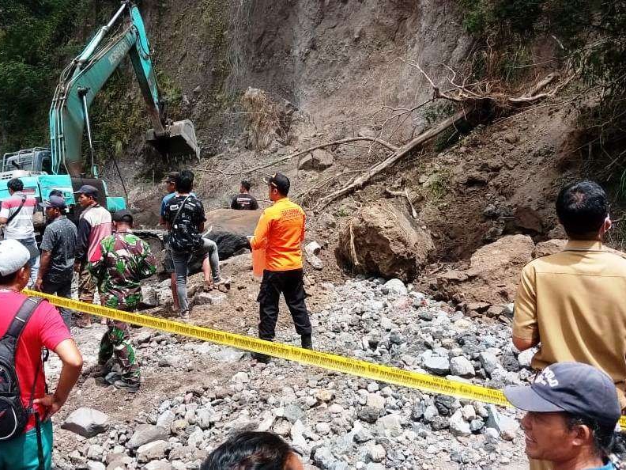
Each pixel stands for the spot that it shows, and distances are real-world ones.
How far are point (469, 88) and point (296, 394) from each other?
7951mm

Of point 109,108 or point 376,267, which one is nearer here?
point 376,267

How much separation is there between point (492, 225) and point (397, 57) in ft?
22.2

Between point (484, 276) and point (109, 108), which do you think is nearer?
point (484, 276)

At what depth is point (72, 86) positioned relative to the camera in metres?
9.65

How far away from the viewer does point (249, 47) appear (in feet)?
50.6

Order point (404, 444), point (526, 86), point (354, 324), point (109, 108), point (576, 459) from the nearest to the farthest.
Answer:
point (576, 459) < point (404, 444) < point (354, 324) < point (526, 86) < point (109, 108)

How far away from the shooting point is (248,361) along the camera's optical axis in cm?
475

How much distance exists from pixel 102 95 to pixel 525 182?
16795mm

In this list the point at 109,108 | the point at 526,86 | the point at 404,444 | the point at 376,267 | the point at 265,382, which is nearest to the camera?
the point at 404,444

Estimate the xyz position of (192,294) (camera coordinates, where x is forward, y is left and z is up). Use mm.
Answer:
(6852, 1653, -819)

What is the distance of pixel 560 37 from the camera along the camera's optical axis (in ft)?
25.5

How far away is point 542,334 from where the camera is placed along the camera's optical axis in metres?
2.02

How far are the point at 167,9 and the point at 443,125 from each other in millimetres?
13447

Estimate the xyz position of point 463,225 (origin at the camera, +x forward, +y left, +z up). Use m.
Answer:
(7.64, -2.29, 0.15)

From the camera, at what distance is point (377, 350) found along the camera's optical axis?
4.72 m

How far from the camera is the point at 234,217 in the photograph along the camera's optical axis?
8.83 metres

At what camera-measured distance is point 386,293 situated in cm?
623

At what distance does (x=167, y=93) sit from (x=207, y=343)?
45.8 ft

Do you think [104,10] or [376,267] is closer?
[376,267]

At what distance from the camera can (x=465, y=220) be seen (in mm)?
7693

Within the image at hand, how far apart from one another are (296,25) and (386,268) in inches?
413

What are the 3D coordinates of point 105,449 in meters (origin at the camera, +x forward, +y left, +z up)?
(3.58, 1.49, -1.54)
